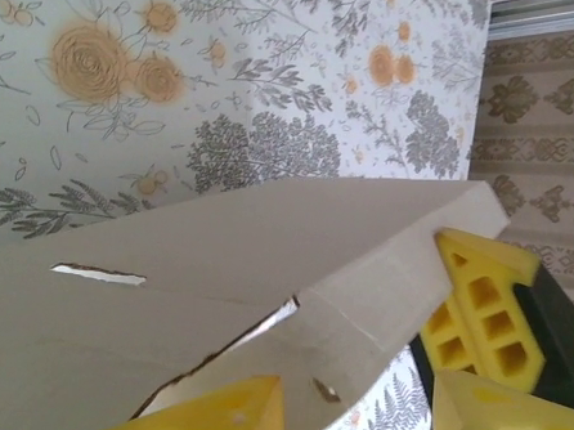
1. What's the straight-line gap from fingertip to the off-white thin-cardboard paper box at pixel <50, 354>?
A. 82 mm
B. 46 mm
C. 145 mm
A
